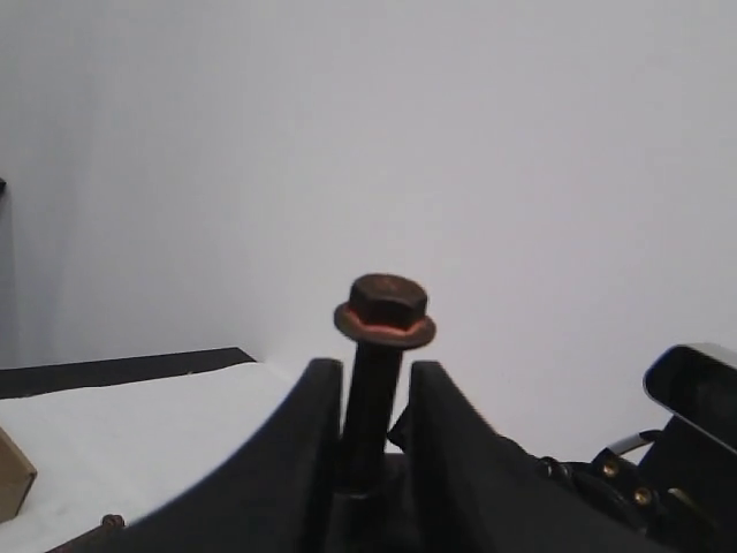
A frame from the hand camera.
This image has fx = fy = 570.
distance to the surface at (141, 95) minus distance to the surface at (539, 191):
37.1 centimetres.
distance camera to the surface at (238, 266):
96.2 centimetres.
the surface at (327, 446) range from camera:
9.6 centimetres.
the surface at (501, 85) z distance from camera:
73.9 centimetres.
